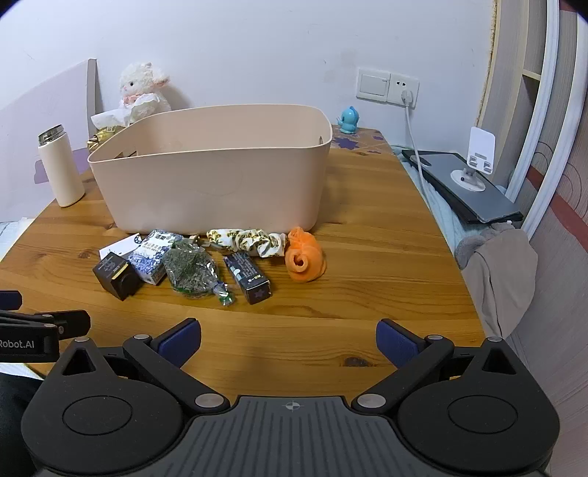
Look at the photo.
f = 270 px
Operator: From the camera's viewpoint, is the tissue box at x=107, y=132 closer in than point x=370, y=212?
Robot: no
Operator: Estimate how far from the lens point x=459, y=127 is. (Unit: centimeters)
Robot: 65.7 centimeters
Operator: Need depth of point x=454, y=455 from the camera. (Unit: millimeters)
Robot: 35 millimeters
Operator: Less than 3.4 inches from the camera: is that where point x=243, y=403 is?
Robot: yes
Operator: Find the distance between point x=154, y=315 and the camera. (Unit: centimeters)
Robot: 23.7 centimeters
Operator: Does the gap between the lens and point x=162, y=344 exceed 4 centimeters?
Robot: yes
